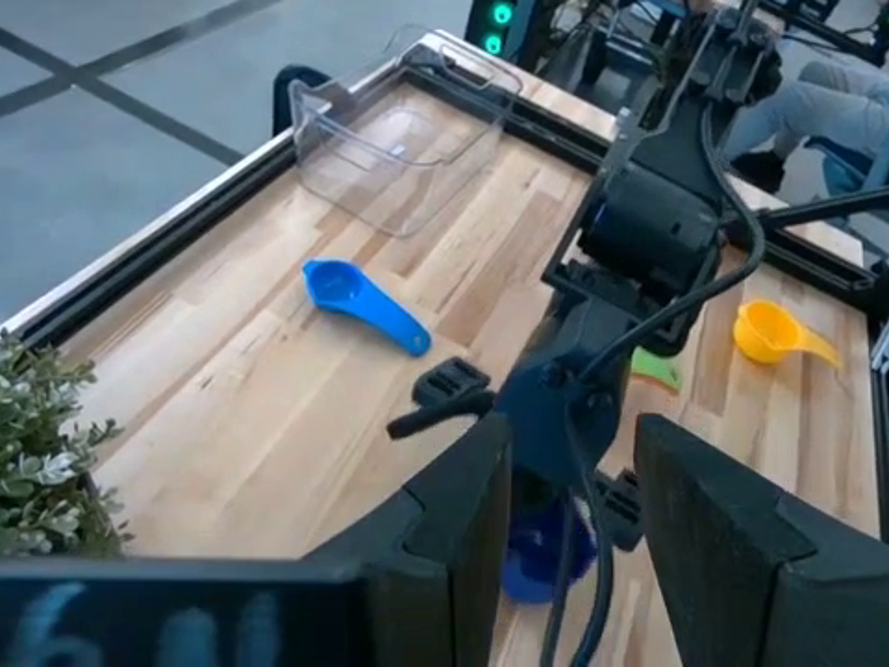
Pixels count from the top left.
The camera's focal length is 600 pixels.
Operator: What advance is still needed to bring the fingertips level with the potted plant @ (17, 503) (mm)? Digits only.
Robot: 103
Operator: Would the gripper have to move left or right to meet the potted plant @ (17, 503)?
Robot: left
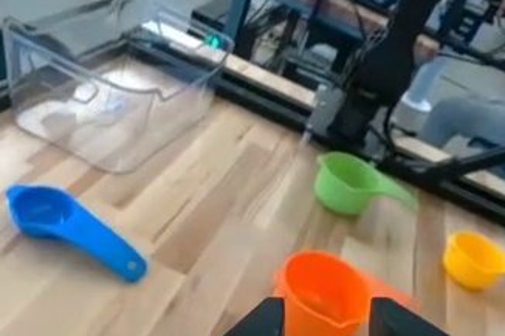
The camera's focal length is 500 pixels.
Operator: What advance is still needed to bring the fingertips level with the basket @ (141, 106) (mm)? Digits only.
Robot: 413
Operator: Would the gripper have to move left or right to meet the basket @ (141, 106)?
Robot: left
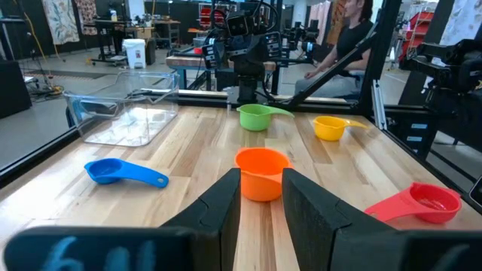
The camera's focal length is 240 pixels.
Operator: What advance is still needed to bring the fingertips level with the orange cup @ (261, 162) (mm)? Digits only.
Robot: 273
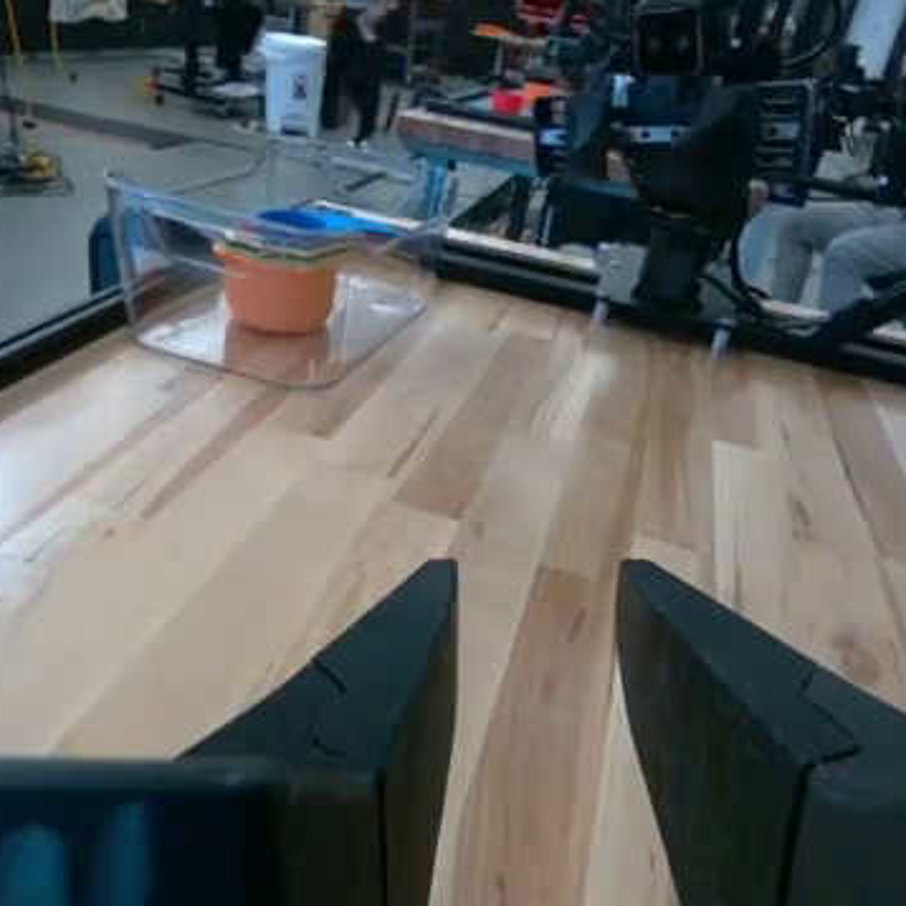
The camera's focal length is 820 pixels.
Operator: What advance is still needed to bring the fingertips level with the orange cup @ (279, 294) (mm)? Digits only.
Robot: 421
